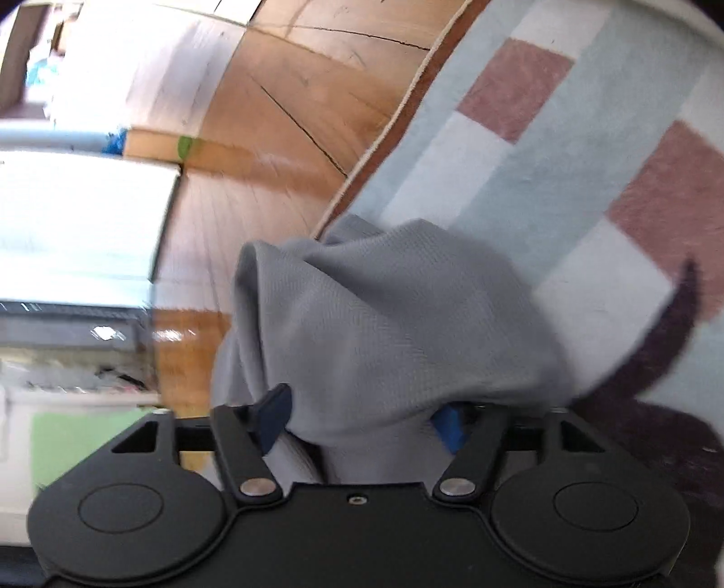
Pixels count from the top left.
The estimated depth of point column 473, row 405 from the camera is 98 mm.
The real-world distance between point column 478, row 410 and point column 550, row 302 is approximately 57 mm.
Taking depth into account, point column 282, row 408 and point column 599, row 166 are 161 mm apart.
